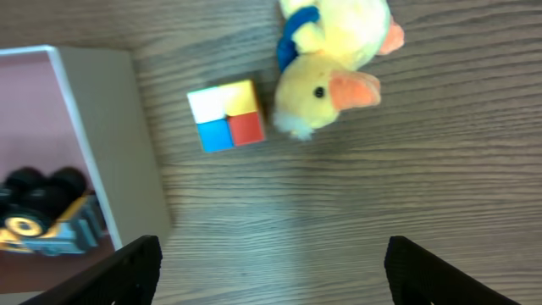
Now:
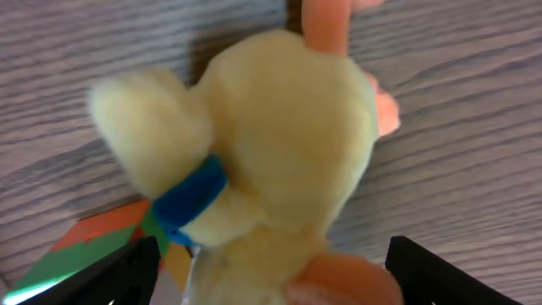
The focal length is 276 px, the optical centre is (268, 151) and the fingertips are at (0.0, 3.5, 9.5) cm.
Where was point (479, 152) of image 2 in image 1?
[453, 75]
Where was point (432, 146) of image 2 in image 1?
[424, 66]
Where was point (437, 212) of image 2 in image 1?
[425, 114]
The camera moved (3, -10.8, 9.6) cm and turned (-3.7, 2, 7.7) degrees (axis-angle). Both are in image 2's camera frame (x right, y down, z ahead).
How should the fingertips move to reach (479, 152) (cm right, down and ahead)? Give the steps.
Same point in image 1: (453, 75)
Lens distortion: small
With the camera's turn undone = (453, 75) rotated by (3.7, -2, -7.7) degrees = (430, 34)
Shift in y = 34 - 152 = -118 px
Pixels from centre = 34 - 151 = -117 px
Depth = (focal length · move down - pixels from centre · move ahead) / shift = (276 · (-10.8) - (-117) · 9.6) / (-118) = (-2980.8 - (-1123.2)) / (-118) = -1857.6 / (-118) = 15.7 cm
Right of the camera ≈ 12.2 cm
Down from the camera ≈ 0.1 cm
Offset = (right, down, depth) - fingertips = (12.2, 0.1, 15.7) - (0.0, 3.5, 9.5) = (12.2, -3.4, 6.2) cm
Between the fingers? no
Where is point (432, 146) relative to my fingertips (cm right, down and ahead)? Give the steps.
Same point in image 1: (424, 66)
Lens distortion: small
With the camera's turn undone = (424, 66) rotated by (3.7, -2, -7.7) degrees = (401, 28)
Shift in y = 28 - 146 = -118 px
Pixels from centre = 28 - 151 = -123 px
Depth = (focal length · move down - pixels from centre · move ahead) / shift = (276 · (-10.8) - (-123) · 9.6) / (-118) = (-2980.8 - (-1180.8)) / (-118) = -1800 / (-118) = 15.3 cm
Right of the camera = (x - centre x) · depth / focal length = (432 - 268) · 15.3 / 276 = 9.1 cm
Down from the camera = (y - centre y) · depth / focal length = (146 - 151) · 15.3 / 276 = -0.3 cm
Offset = (right, down, depth) - fingertips = (9.1, -0.3, 15.3) - (0.0, 3.5, 9.5) = (9.1, -3.8, 5.8) cm
Between the fingers? no
